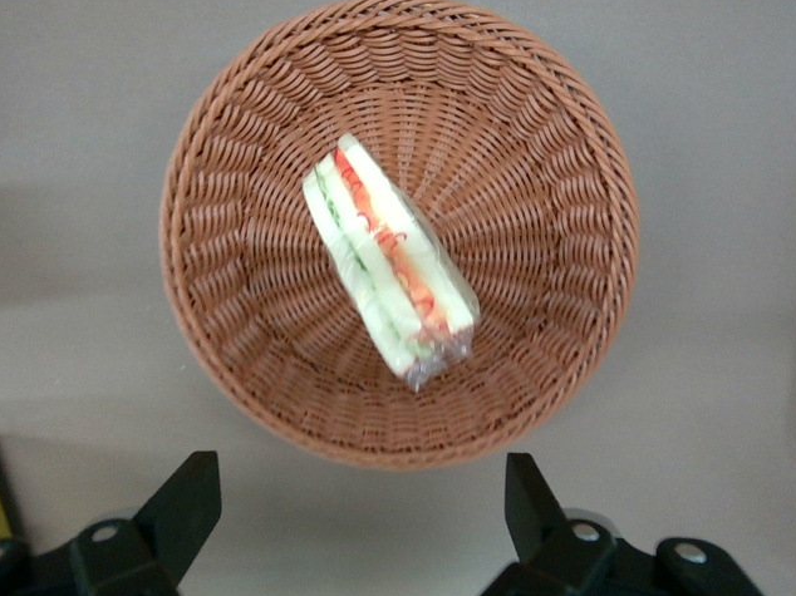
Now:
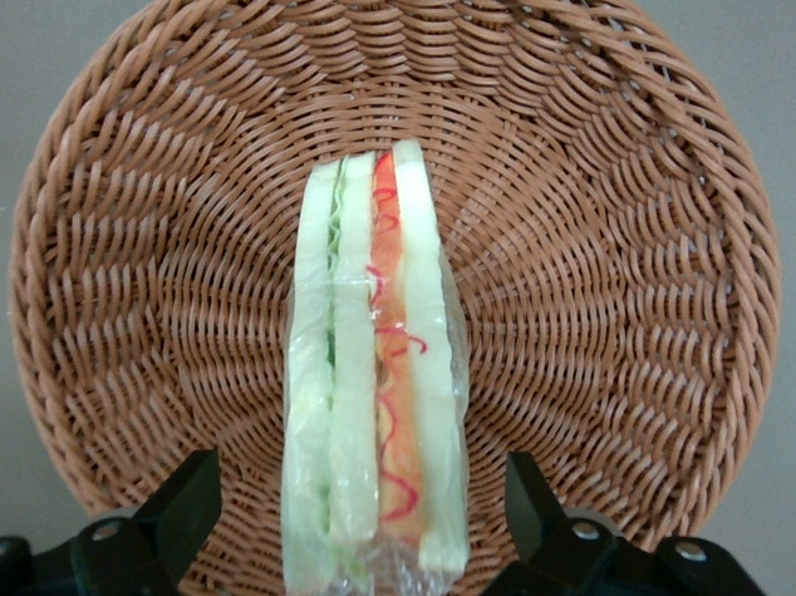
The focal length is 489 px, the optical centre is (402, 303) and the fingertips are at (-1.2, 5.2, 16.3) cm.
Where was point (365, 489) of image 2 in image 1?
[408, 313]
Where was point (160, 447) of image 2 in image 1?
[308, 392]
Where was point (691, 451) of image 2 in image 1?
[601, 285]
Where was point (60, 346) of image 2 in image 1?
[225, 356]
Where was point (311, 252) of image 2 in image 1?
[326, 225]
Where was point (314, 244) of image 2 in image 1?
[325, 220]
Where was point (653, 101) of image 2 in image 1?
[527, 67]
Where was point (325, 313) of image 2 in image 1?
[348, 248]
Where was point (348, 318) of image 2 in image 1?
[360, 244]
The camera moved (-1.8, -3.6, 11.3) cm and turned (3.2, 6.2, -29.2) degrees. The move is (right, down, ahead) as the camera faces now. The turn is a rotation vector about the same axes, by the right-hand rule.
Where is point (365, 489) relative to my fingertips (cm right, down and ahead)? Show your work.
Same point in image 1: (408, 313)
Lens distortion: small
Without the rotation = (408, 313) rotated by (-3.2, -6.2, 29.2) degrees = (345, 328)
Shift in y = 328 − 489 = -161 px
Pixels from centre = 328 − 303 = 25 px
Depth = (focal length × move down − pixels from centre × move ahead) / shift = (489 × (-3.6) − 25 × 11.3) / (-161) = (-1760.4 − 282.5) / (-161) = -2042.9 / (-161) = 12.7 cm
Right of the camera = (x − centre x) × depth / focal length = (365 − 402) × 12.7 / 489 = -1.0 cm
Down from the camera = (y − centre y) × depth / focal length = (489 − 303) × 12.7 / 489 = 4.8 cm
From the fingertips = (right, down, depth) − fingertips = (-1.0, 4.8, 12.7) − (-1.2, 5.2, 16.3) = (0.2, -0.4, -3.6) cm
Is that point where the fingertips would close? maybe
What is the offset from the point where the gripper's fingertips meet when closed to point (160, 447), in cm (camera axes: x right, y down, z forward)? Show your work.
Same point in image 1: (308, 392)
Lens distortion: small
Without the rotation = (308, 392) rotated by (-3.2, -6.2, 29.2) degrees = (213, 349)
Shift in y = 349 − 447 = -98 px
Pixels from centre = 349 − 303 = 46 px
Depth = (focal length × move down − pixels from centre × move ahead) / shift = (489 × (-3.6) − 46 × 11.3) / (-98) = (-1760.4 − 519.8) / (-98) = -2280.2 / (-98) = 23.3 cm
Right of the camera ≈ -11.7 cm
Down from the camera ≈ 6.9 cm
From the fingertips = (right, down, depth) − fingertips = (-11.7, 6.9, 23.3) − (-1.2, 5.2, 16.3) = (-10.5, 1.7, 7.0) cm
Is that point where the fingertips would close? no
